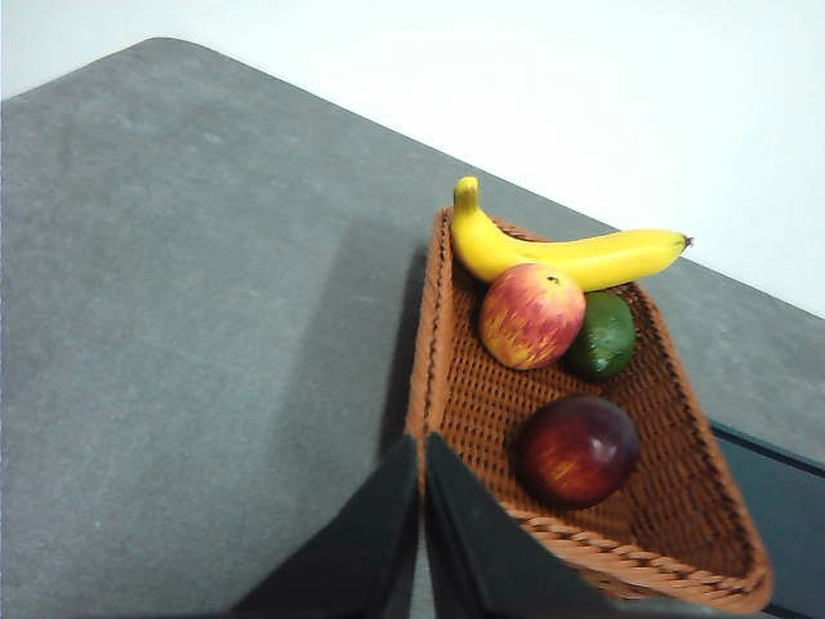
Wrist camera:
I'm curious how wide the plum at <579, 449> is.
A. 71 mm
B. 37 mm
A
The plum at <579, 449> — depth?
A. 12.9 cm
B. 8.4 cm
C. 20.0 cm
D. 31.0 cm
D
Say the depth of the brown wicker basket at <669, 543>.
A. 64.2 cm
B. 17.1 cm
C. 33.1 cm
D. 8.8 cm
C
